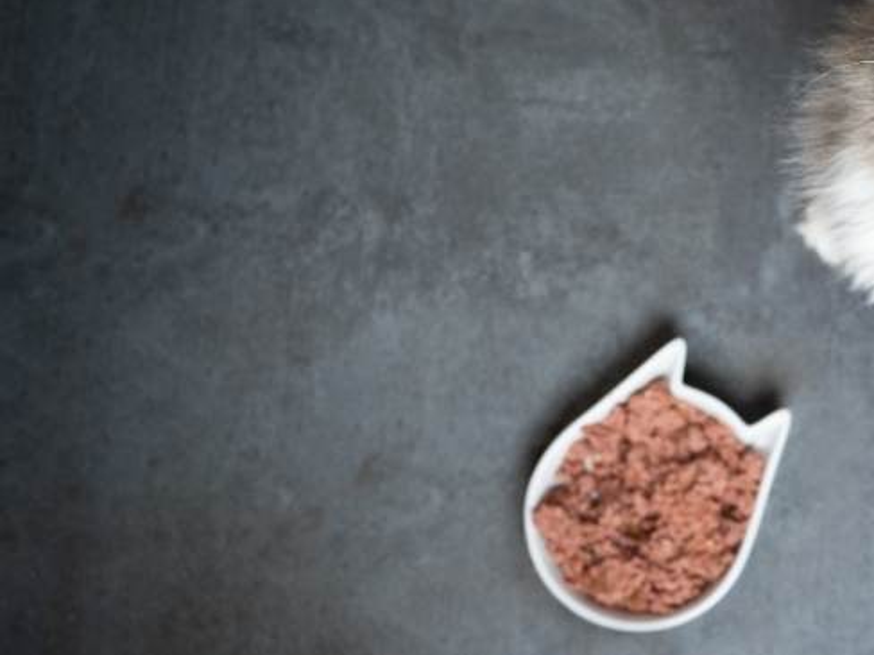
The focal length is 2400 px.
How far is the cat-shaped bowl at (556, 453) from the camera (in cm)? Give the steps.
Edges: (723, 400), (578, 618)
Real size ~ 13.9 cm
Size in the image = sqrt((723 - 578)**2 + (618 - 400)**2) = 262 px
Depth = focal length * real size / size in the image = 2400 * 13.9 / 262 = 127.3 cm
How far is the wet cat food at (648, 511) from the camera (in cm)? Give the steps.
Edges: (714, 417), (581, 600)
Real size ~ 11.9 cm
Size in the image = sqrt((714 - 581)**2 + (600 - 417)**2) = 226 px
Depth = focal length * real size / size in the image = 2400 * 11.9 / 226 = 126.4 cm
